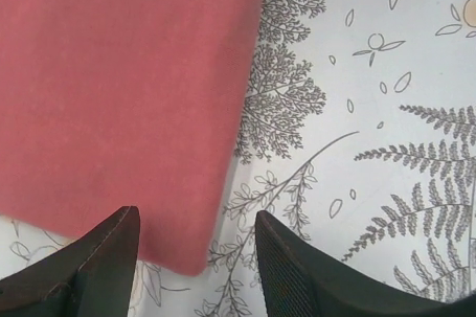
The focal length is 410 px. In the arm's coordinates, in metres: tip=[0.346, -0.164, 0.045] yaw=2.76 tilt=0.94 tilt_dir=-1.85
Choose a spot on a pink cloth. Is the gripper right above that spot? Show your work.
Pink cloth: pixel (61, 54)
Spot straight below the gripper: (202, 214)
Offset right in the image ~ -0.065 m
Offset up in the image ~ 0.071 m
Image right, in the arm's axes = (cos(yaw), sin(yaw)) = (cos(2.76), sin(2.76)) = (-0.928, 0.372)
Image up, in the arm's axes = (-sin(yaw), cos(yaw)) = (-0.372, -0.928)
Move = offset right * image right + offset up * image up = -0.065 * (-0.928, 0.372) + 0.071 * (-0.372, -0.928) = (0.034, -0.090) m
Goal = tip + move = (0.346, -0.164) + (0.034, -0.090) = (0.380, -0.254) m
Length of the move = sqrt(0.034**2 + (-0.090)**2) = 0.096 m
Lined up (within 0.02 m)? 0.096 >= 0.02, so no
